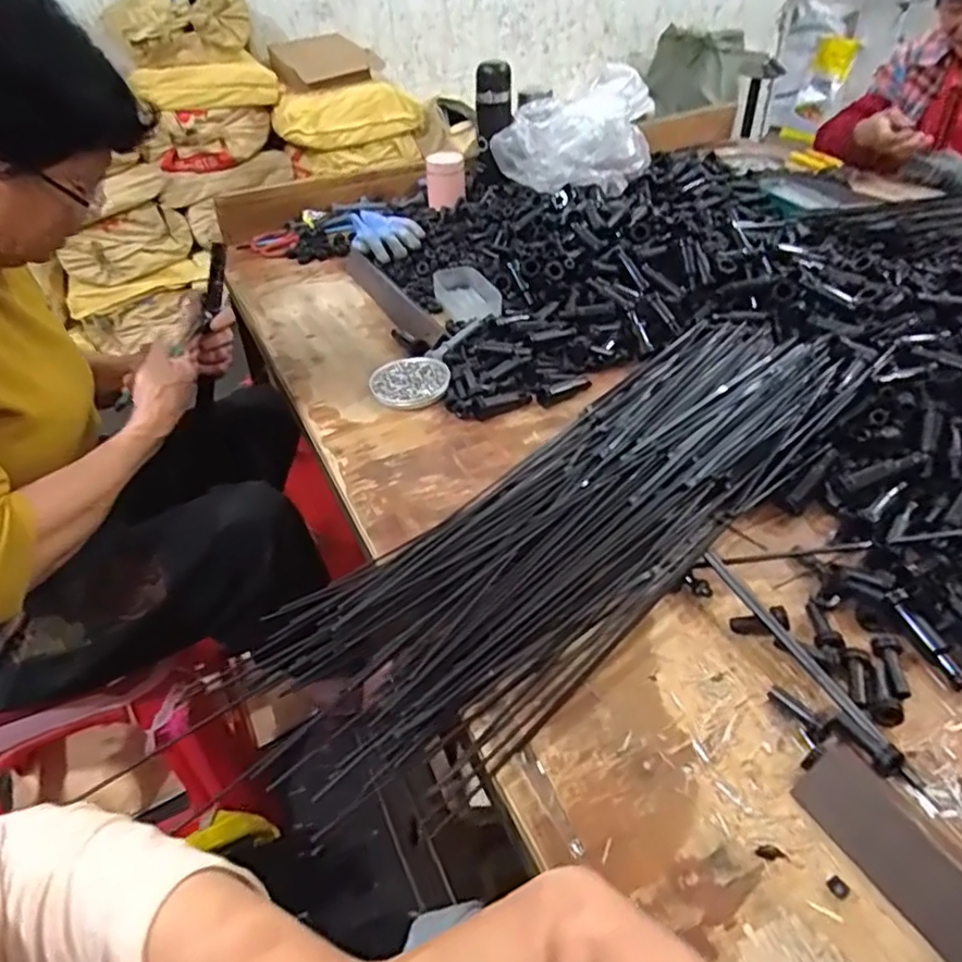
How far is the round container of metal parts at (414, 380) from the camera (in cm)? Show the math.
Edge pixels: (369, 389), (451, 378)
Real size ~ 9.4 cm
Size in the image = sqrt((451 - 369)**2 + (389 - 378)**2) = 83 px
Focal length ~ 670 px
Distance from the camera = focal length * real size / size in the image = 670 * 9.4 / 83 = 75.9 cm
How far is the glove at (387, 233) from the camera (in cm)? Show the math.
Edge pixels: (349, 218), (425, 235)
Real size ~ 12.3 cm
Size in the image = sqrt((425 - 349)**2 + (235 - 218)**2) = 78 px
Distance from the camera = focal length * real size / size in the image = 670 * 12.3 / 78 = 105.7 cm
